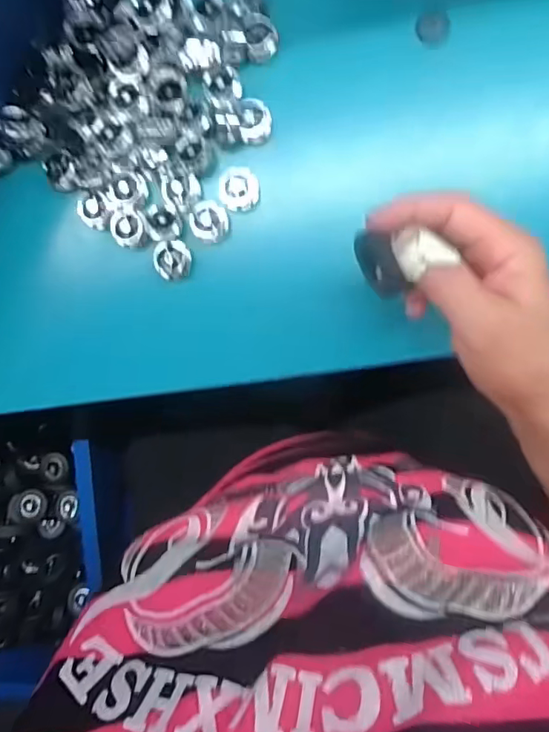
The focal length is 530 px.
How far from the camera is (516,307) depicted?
24.6 cm

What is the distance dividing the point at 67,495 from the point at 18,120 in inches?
15.90

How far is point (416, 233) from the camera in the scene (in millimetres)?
250

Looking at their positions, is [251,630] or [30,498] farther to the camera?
[30,498]

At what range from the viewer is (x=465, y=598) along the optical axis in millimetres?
231

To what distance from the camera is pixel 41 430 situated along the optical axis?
611mm

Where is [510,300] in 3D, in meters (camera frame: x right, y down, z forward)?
(0.110, -0.031, 0.246)

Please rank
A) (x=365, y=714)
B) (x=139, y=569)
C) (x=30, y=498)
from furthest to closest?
(x=30, y=498) > (x=139, y=569) > (x=365, y=714)

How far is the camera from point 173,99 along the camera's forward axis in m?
0.34

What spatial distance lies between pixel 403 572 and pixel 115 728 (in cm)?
13.9

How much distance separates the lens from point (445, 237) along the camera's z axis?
0.837 feet

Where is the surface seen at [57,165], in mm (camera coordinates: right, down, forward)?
(-149, -138, 359)

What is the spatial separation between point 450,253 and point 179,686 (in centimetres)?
22.7

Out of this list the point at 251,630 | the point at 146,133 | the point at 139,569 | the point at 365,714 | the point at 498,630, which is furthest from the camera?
the point at 146,133

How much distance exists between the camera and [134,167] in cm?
35.4

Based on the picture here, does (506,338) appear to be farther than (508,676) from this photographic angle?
Yes

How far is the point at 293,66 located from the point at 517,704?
0.36 m

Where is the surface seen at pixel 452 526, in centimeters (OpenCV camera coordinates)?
(8.9, 8.1, 27.0)

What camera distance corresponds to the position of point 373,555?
0.844ft

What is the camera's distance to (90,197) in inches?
14.09

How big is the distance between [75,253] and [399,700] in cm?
34.7

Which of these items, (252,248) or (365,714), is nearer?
(365,714)

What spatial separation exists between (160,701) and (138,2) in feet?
1.28
